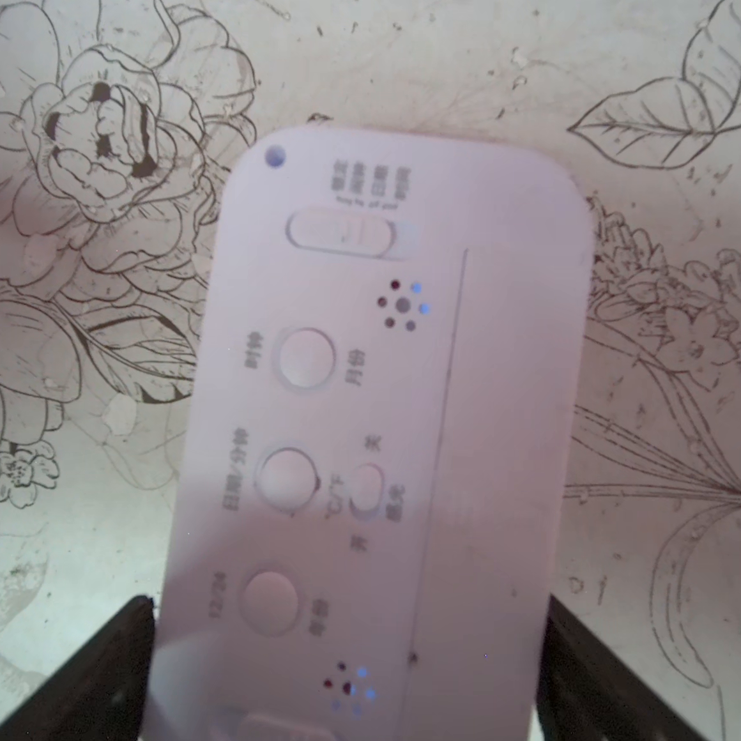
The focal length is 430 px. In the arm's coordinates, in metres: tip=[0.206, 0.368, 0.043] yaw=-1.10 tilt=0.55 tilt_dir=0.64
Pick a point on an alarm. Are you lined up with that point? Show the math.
Alarm: at (374, 431)
Spot straight below the gripper: (342, 621)
Offset right in the picture ≈ 0.007 m
Offset up in the picture ≈ 0.040 m
Picture right, in the arm's axes = (cos(yaw), sin(yaw)) = (cos(-1.10), sin(-1.10)) = (0.454, -0.891)
Picture up, in the arm's axes = (-sin(yaw), cos(yaw)) = (0.891, 0.454)
Move = offset right × picture right + offset up × picture up = 0.007 × (0.454, -0.891) + 0.040 × (0.891, 0.454) = (0.039, 0.012) m
Goal = tip + move = (0.206, 0.368) + (0.039, 0.012) = (0.245, 0.380) m
Length of the move = √(0.039² + 0.012²) = 0.041 m
Lined up (within 0.02 m)? 0.041 ≥ 0.02, so no
